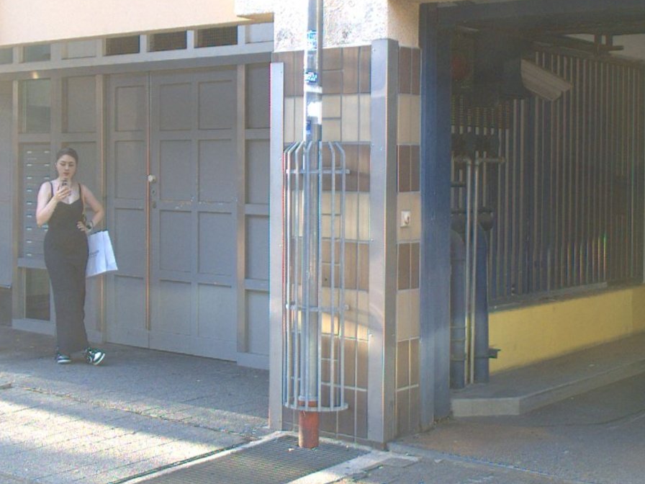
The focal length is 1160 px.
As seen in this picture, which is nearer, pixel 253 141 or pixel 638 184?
pixel 253 141

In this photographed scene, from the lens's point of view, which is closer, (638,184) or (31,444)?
(31,444)

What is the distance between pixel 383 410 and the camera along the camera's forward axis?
20.4 ft

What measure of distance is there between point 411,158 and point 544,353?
2.46 m

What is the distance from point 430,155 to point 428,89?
1.14 ft

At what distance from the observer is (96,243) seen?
890cm

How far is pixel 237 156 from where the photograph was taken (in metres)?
8.79

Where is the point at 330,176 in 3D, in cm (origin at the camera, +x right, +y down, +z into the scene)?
(4, -34, 636)

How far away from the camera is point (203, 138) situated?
8.98m

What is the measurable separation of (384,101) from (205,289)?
337 centimetres

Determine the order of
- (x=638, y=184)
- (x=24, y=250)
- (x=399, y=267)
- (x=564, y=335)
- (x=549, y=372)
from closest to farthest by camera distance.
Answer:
(x=399, y=267)
(x=549, y=372)
(x=564, y=335)
(x=638, y=184)
(x=24, y=250)

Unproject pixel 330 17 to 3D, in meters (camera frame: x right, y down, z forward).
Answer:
(0.04, -1.18, 6.37)

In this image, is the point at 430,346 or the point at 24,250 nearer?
the point at 430,346

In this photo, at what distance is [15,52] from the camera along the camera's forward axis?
33.8ft

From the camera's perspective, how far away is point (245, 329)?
344 inches

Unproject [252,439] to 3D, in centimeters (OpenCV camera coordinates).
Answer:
(-41, 108, 672)

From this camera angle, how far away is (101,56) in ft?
31.6

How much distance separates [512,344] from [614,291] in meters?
1.60

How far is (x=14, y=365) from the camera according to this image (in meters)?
8.63

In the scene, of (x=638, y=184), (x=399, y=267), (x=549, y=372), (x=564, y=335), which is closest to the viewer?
(x=399, y=267)

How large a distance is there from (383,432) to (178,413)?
1.43 metres

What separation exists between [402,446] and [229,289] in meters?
2.99

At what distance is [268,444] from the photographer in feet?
21.5
